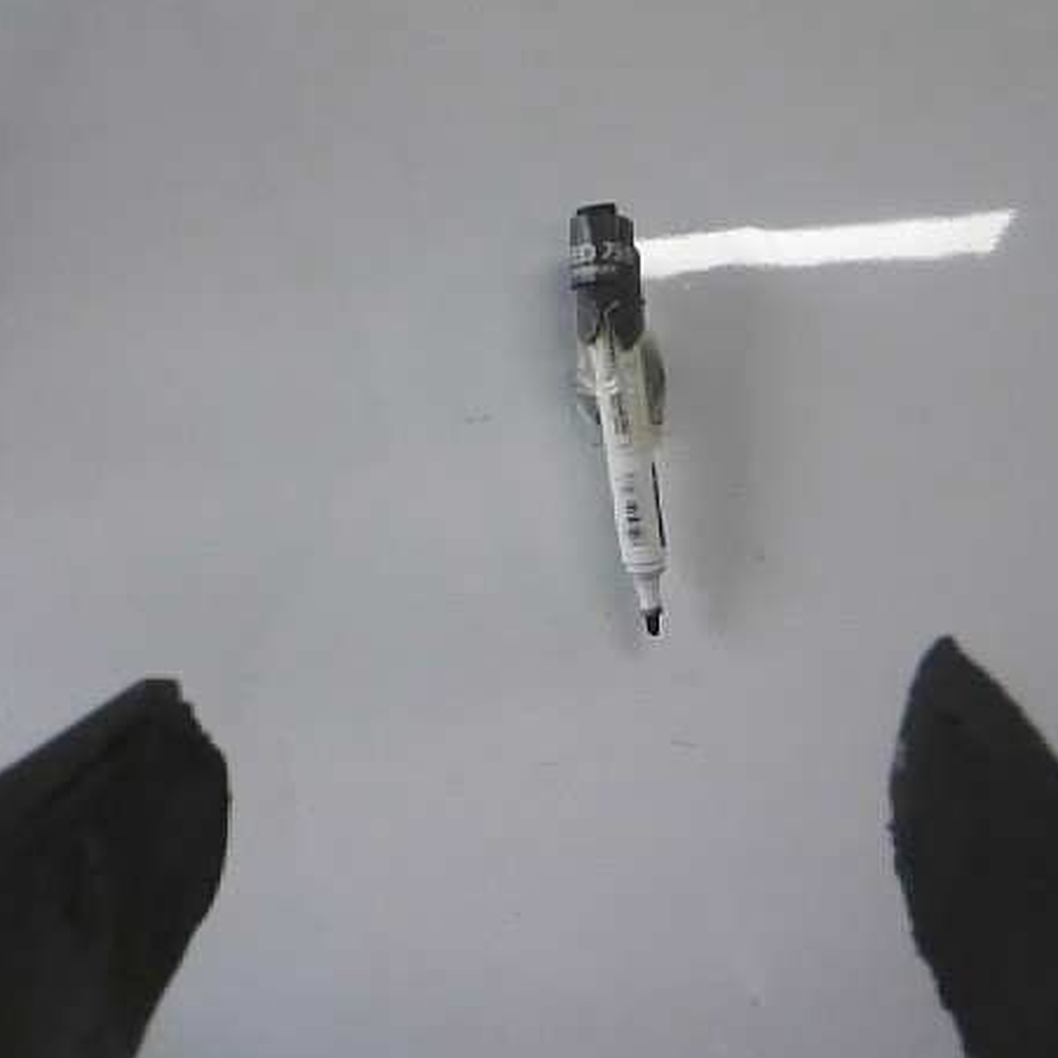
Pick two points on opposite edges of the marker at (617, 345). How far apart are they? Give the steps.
Real size ≈ 12.0 cm
Endpoints: (607, 204), (635, 585)
Apparent size = √((635 - 607)² + (585 - 204)²) = 382 px
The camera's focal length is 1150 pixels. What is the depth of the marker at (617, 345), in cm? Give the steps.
Depth = focal length × real size / apparent size = 1150 × 12.0 / 382 = 36.1 cm
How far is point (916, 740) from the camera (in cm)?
10.6
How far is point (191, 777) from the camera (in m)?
0.108
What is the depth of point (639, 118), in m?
0.369
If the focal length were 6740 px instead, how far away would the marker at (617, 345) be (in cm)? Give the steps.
Depth = focal length × real size / apparent size = 6740 × 12.0 / 382 = 211.7 cm
